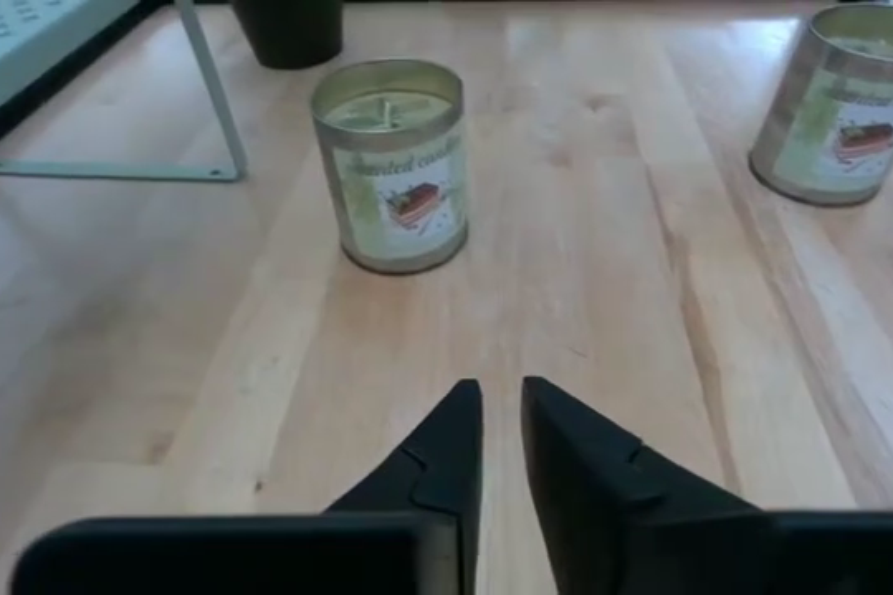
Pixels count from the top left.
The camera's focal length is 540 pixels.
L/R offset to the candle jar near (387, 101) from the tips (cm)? Left 4.1 cm.
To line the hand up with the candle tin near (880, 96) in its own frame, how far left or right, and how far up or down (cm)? Right 21.2 cm, up 6.3 cm.
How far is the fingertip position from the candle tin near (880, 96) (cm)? 29.5 cm.
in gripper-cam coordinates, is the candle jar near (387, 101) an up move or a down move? Up.
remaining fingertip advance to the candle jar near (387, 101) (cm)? 19.7 cm.
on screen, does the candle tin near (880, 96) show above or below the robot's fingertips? Above.
